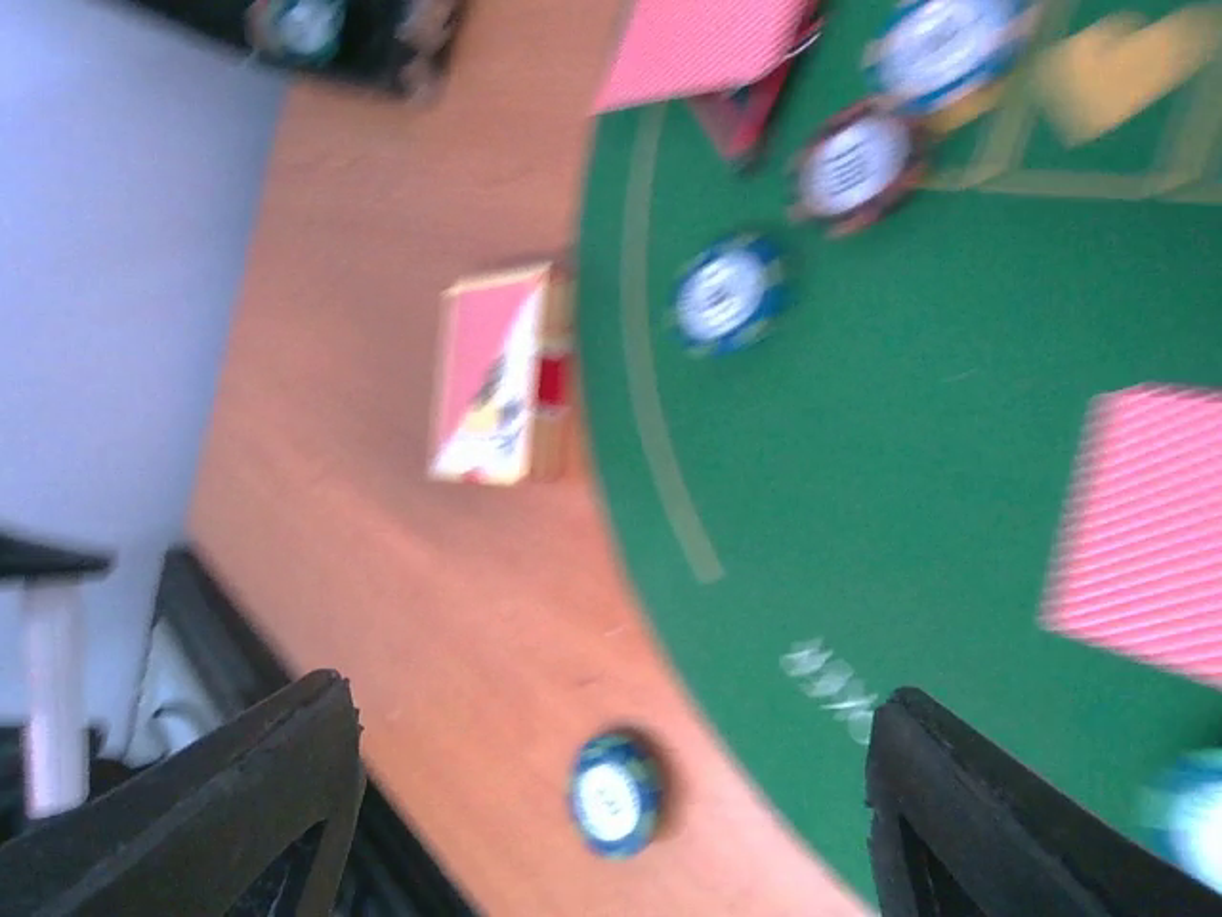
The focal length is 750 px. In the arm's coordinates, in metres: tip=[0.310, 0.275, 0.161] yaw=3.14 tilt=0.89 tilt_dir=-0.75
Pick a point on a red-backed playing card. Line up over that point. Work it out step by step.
Red-backed playing card: at (1135, 591)
Going straight down, the gripper lands at: (983, 626)
Error right in the picture ≈ 0.036 m
Error up in the picture ≈ 0.011 m
Picture right, in the arm's axes = (cos(yaw), sin(yaw)) = (cos(3.14), sin(3.14)) = (-1.000, 0.002)
Picture up, in the arm's axes = (-sin(yaw), cos(yaw)) = (-0.002, -1.000)
Move = error right × picture right + error up × picture up = 0.036 × (-1.000, 0.002) + 0.011 × (-0.002, -1.000) = (-0.036, -0.011) m
Goal = tip + move = (0.310, 0.275) + (-0.036, -0.011) = (0.274, 0.264) m
Length of the move = √((-0.036)² + (-0.011)²) = 0.038 m
Already lined up (within 0.02 m)? 0.038 ≥ 0.02, so no
